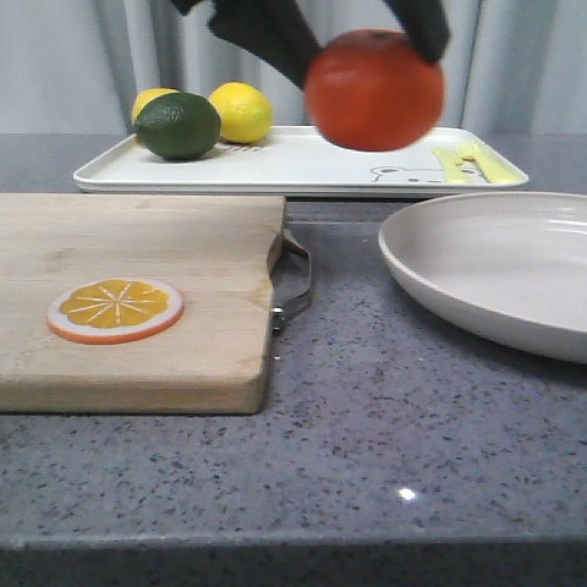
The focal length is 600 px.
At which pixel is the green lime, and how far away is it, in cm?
(170, 126), 56.5 cm
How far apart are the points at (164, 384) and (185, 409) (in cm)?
1.2
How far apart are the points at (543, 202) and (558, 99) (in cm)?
48.2
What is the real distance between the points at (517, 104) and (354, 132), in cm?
57.4
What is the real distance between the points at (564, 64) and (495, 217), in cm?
50.7
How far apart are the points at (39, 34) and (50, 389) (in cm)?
62.7
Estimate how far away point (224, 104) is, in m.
0.645
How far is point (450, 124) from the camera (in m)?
0.752
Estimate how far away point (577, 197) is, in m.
0.388
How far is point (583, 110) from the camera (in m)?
0.780
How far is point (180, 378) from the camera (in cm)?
21.8
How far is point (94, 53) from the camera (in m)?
0.721
